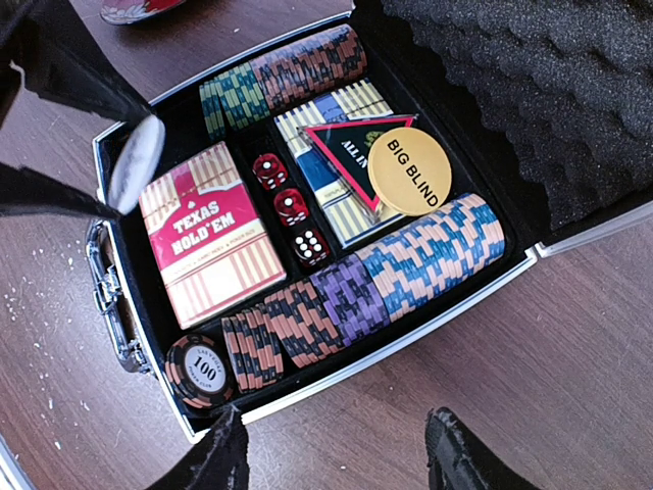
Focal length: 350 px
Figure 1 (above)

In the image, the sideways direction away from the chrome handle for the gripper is right.
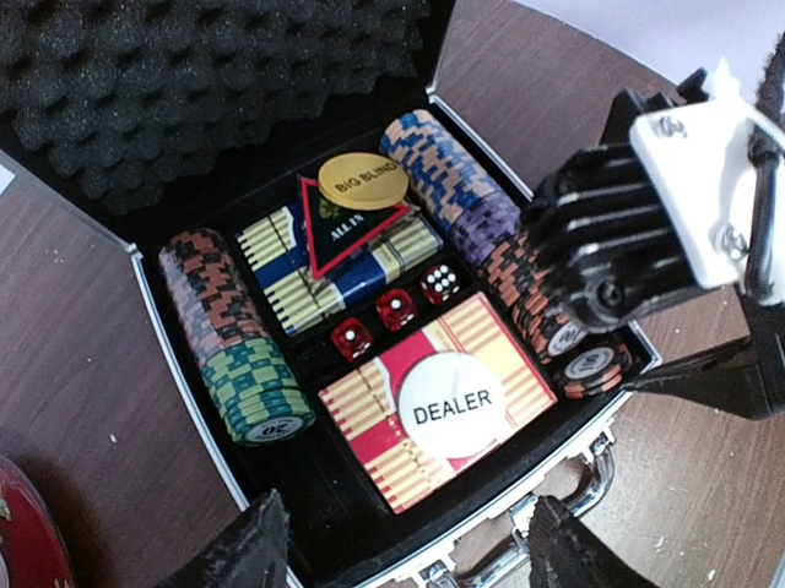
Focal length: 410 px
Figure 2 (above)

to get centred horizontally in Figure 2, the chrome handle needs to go left.
